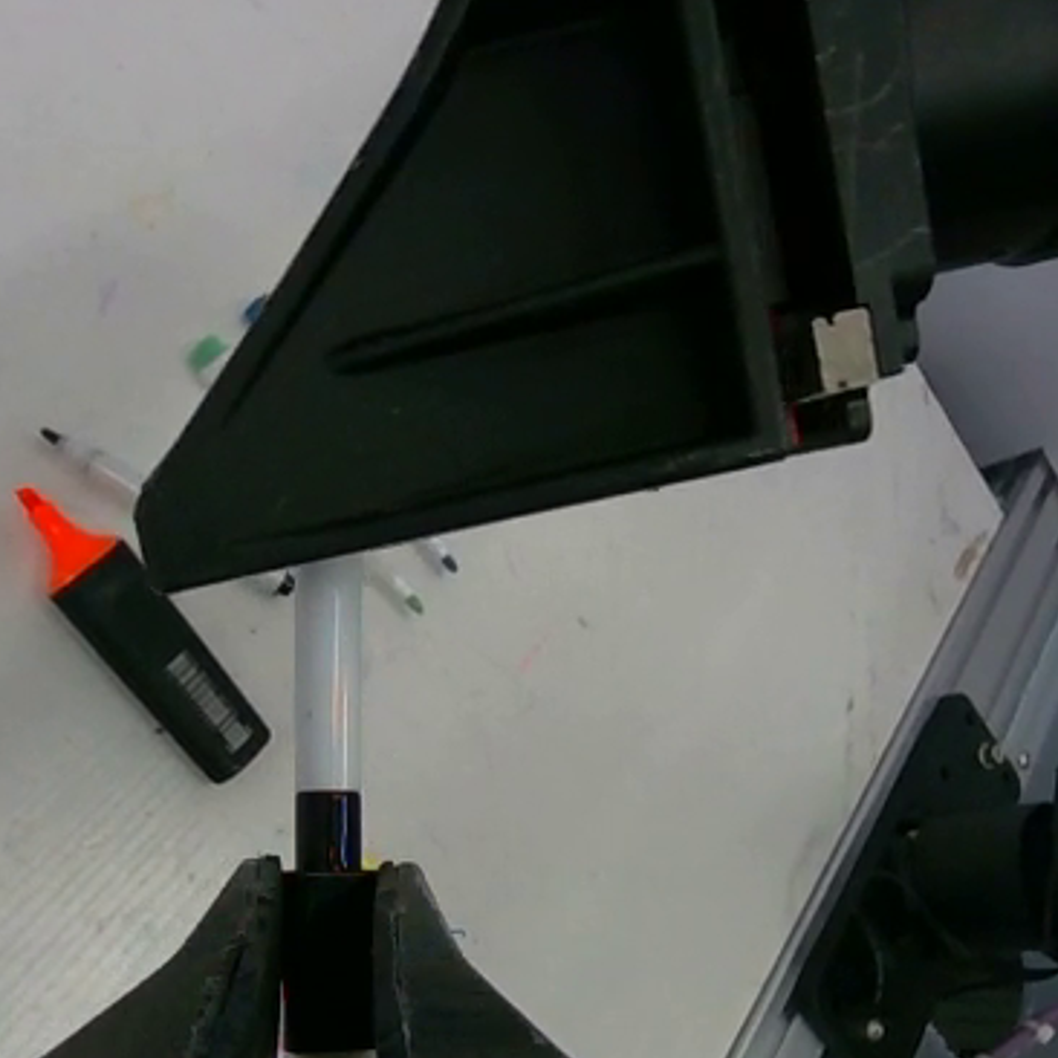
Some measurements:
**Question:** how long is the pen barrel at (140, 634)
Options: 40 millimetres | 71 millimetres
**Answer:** 71 millimetres

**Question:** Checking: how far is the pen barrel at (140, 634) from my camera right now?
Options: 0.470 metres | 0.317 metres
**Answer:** 0.317 metres

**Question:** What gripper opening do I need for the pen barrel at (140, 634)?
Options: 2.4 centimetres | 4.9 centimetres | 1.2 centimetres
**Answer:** 2.4 centimetres

